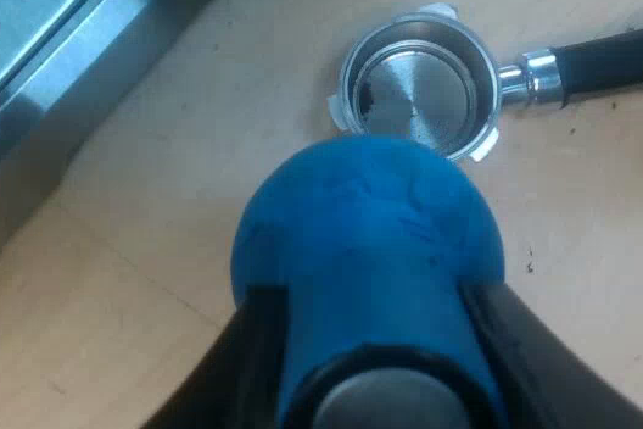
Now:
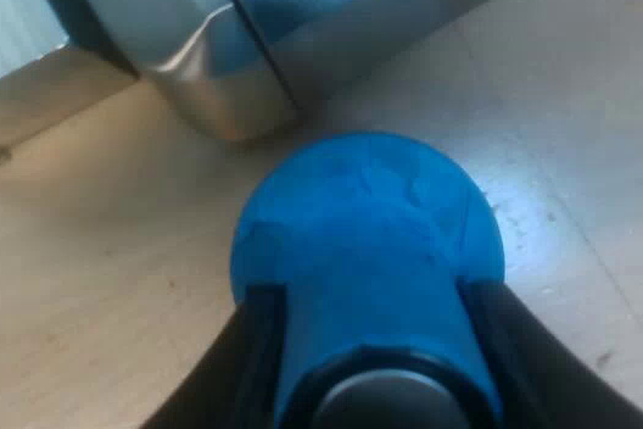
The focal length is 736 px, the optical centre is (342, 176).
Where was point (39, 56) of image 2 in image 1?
out of view
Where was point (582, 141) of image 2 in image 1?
[163, 247]
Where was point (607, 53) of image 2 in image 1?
[159, 188]
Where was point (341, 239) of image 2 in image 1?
moved
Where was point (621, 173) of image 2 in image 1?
[195, 257]
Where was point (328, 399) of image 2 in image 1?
moved
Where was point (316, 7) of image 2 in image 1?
out of view
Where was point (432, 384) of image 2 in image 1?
moved
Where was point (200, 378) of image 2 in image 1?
on the gripper
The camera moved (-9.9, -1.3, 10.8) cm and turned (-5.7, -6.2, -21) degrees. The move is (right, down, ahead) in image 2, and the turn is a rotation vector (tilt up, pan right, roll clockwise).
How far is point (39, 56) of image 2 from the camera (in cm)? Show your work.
Same point in image 1: out of view, so can't triangulate
Depth by eye ~ 13.3 cm
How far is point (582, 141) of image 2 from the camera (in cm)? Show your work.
Same point in image 1: (163, 247)
Lens distortion: small
Corrected for the turn = (163, 247) rotated by (5.7, 6.2, 21) degrees = (244, 121)
Parallax in x = 244 - 582 = -338 px
Pixels from centre = 244 - 342 = -98 px
Depth = (focal length * move right - pixels from centre * move ahead) / parallax = (736 * (-9.9) - (-98) * 10.8) / (-338) = (-7286.4 - (-1058.4)) / (-338) = -6228 / (-338) = 18.4 cm
